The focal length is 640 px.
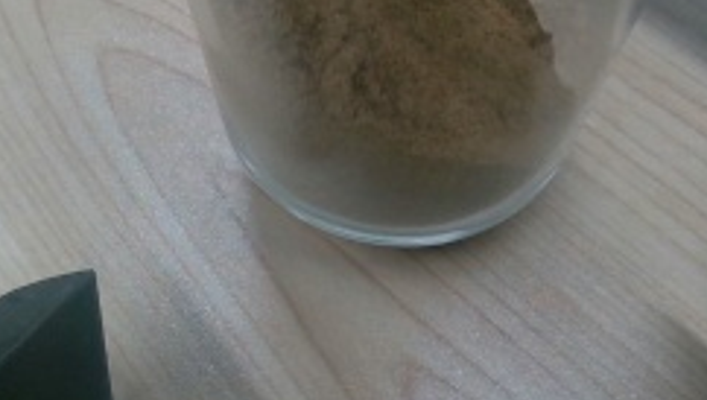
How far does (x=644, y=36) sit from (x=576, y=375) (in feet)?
0.19

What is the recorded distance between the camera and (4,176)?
8.5 centimetres

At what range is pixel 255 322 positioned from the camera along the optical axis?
7.5 cm

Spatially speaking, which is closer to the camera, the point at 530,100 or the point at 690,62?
the point at 530,100

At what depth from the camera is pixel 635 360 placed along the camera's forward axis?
75mm

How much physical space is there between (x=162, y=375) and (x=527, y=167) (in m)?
0.05

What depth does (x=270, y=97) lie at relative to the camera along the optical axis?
0.06m

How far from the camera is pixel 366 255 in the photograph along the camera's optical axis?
0.264 feet

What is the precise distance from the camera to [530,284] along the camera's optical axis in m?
0.08

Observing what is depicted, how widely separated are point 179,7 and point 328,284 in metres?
0.05

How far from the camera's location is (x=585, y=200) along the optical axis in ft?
0.28

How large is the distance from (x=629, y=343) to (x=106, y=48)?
84 millimetres

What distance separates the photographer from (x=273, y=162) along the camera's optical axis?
73 millimetres

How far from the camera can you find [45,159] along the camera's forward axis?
0.285ft

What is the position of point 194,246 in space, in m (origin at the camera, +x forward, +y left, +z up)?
(0.080, 0.020, -0.006)

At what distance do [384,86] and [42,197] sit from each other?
0.05 meters

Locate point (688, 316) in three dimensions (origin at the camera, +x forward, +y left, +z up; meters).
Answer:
(0.078, -0.042, -0.015)

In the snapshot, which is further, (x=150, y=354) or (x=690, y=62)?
(x=690, y=62)

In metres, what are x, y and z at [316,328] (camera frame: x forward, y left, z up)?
(0.075, 0.004, -0.015)

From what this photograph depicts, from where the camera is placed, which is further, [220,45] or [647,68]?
[647,68]
